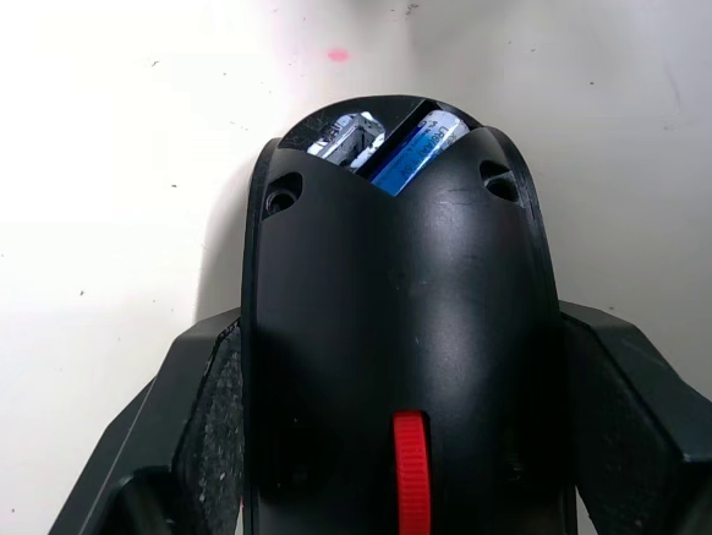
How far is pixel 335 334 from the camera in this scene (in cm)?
7.8

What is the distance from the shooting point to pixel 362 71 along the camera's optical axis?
0.454 feet

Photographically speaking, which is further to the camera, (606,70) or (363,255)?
(606,70)

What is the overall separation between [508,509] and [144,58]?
0.501 feet

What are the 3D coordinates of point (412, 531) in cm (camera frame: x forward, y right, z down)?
(6.8, 0.8, 3.8)

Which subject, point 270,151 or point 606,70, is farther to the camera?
point 606,70

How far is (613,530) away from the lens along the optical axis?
6.7 cm

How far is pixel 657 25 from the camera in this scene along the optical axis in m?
0.14

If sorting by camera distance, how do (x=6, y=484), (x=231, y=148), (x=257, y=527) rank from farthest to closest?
(x=231, y=148) → (x=6, y=484) → (x=257, y=527)

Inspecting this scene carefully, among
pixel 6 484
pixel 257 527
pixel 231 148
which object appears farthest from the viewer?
pixel 231 148

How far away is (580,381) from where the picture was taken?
7.7 centimetres

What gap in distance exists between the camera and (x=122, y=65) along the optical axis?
144 mm

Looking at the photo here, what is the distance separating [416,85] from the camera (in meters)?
0.14

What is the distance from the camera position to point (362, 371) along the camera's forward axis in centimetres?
7.6

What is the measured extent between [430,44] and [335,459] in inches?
4.72

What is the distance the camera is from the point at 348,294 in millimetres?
81

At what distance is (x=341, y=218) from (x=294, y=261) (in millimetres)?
11

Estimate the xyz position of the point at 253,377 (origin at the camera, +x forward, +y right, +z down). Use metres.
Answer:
(0.079, -0.017, 0.018)

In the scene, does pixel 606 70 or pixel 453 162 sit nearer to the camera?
pixel 453 162

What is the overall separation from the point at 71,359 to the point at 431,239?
0.09 m

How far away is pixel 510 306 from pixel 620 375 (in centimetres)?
2.1

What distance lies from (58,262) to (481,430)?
0.355 feet

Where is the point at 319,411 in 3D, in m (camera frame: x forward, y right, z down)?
(0.075, -0.006, 0.023)
